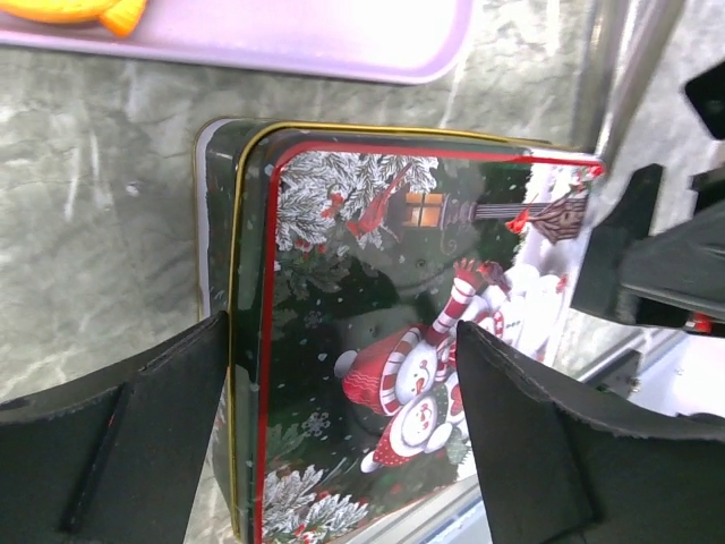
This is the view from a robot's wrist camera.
* **estimated depth of the point at (714, 379):** 62.8 cm
* **the point at (91, 181) camera distance:** 15.0 cm
* **depth offset the point at (381, 275) relative to the point at (124, 438):** 6.6 cm
* **the point at (91, 181) to the point at (346, 219) dist:** 9.0 cm
* **Euclidean the point at (713, 188)–the point at (124, 438):** 30.4 cm
* **the point at (73, 476) to the point at (714, 379) dist:** 79.5 cm
